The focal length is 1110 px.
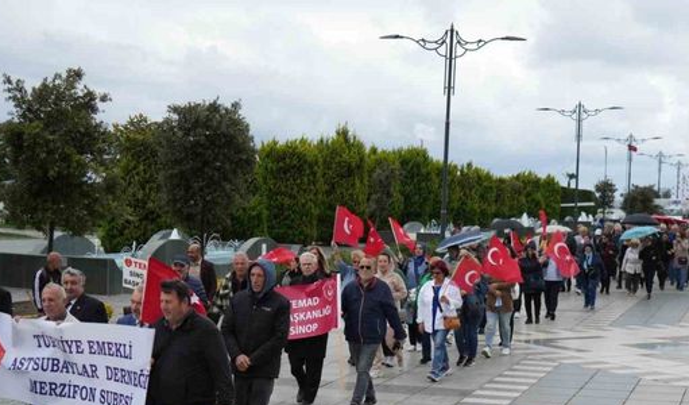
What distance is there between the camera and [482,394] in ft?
44.9

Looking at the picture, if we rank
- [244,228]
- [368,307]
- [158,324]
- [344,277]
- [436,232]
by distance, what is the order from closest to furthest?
[158,324] → [368,307] → [344,277] → [244,228] → [436,232]

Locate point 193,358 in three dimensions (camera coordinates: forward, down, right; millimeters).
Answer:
(7100, 999, -968)

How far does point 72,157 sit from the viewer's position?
878 inches

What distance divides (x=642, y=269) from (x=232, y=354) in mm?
23730

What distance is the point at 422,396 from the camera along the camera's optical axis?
13476 mm

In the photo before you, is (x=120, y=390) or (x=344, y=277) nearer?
(x=120, y=390)

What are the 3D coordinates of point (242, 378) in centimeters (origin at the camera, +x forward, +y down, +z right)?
(882, 140, -82)

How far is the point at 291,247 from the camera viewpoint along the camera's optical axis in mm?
39108

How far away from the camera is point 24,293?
2596 cm

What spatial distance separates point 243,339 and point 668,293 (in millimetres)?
24696

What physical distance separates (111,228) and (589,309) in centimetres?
1619

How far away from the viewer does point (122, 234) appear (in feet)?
118

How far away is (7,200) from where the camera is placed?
22.8 metres

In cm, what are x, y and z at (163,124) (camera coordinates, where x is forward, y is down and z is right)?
(2819, -197, -459)

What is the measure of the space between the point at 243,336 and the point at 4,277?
20.2 metres

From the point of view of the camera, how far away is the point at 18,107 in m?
22.7

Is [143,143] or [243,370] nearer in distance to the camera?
[243,370]

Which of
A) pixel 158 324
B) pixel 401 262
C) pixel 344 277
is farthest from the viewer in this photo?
pixel 401 262

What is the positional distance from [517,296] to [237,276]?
24.6 feet

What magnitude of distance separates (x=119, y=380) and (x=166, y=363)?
0.52 meters

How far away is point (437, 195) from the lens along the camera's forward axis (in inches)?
2752
